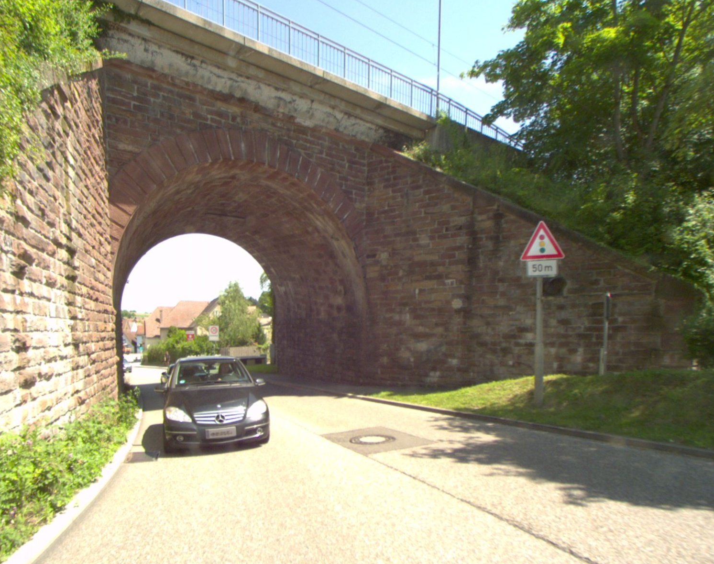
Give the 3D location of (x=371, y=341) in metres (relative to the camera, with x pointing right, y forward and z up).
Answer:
(0.46, 15.06, -2.07)

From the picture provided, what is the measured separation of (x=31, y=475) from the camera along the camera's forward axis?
3.90 m

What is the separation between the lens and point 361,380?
1522 cm

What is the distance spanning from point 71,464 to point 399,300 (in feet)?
37.3

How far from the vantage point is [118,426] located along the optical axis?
323 inches

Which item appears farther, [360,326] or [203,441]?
[360,326]

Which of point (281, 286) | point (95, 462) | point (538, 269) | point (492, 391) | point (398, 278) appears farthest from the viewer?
point (281, 286)

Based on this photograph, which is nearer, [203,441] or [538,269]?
[203,441]

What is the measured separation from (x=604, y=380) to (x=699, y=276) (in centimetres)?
393

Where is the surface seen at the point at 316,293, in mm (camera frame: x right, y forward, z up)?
(-1804, 18828, -523)

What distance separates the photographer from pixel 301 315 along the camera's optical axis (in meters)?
20.8

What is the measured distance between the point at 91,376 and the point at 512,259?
11.3 meters

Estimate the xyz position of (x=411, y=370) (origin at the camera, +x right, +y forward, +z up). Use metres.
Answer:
(1.73, 14.31, -2.90)

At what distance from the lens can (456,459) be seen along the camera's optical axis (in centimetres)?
643

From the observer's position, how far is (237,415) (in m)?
6.65

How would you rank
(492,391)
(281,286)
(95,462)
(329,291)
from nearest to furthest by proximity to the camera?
1. (95,462)
2. (492,391)
3. (329,291)
4. (281,286)

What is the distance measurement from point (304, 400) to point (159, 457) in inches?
287

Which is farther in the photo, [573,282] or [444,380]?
[444,380]

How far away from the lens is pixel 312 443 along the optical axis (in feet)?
25.1

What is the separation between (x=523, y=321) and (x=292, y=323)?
38.9 ft

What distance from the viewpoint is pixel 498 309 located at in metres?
13.4

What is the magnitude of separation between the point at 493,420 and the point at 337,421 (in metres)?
3.44

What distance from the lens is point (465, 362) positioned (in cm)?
1364
